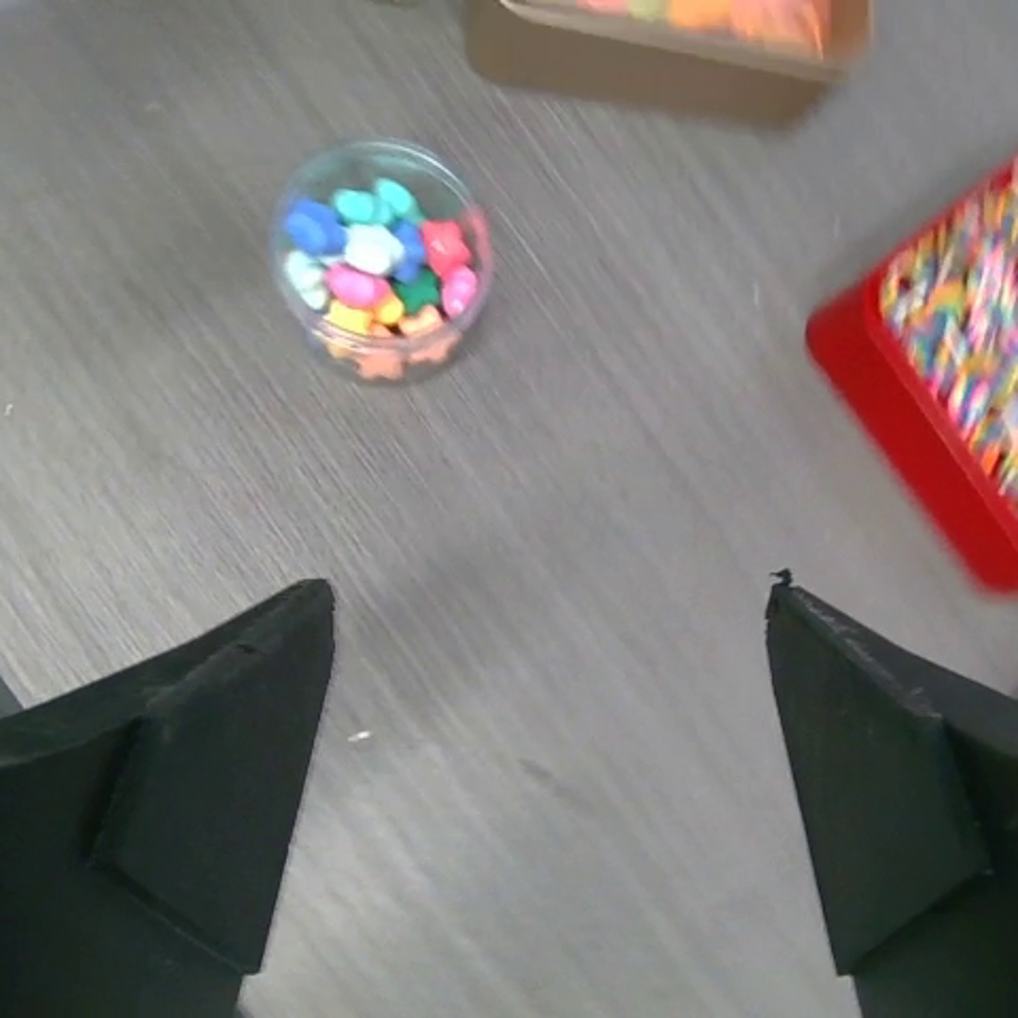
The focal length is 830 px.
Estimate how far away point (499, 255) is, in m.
0.386
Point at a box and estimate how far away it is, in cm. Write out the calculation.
Pixel: (552, 47)
Endpoints: (471, 62), (855, 62)
Size in pixels = 855 − 471 = 384 px
Physical size ≈ 17.7 cm
Distance from the camera = focal length × physical size ÷ size in pixels = 830 × 17.7 ÷ 384 = 38.3 cm
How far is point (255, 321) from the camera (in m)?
0.356
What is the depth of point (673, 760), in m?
0.378
